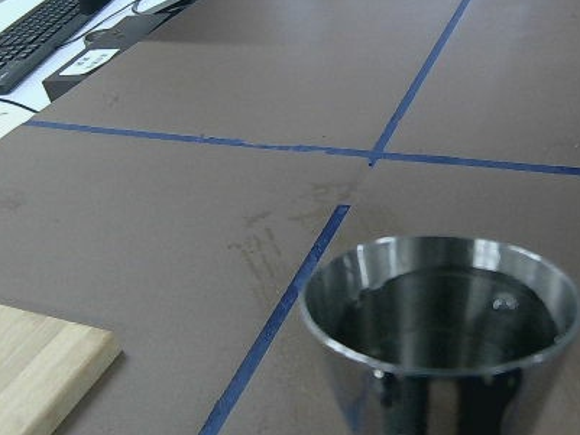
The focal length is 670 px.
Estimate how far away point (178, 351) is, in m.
0.417
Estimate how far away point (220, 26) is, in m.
0.880
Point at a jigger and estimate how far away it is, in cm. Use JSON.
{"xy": [446, 333], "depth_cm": 13.7}
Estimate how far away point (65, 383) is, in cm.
38.6
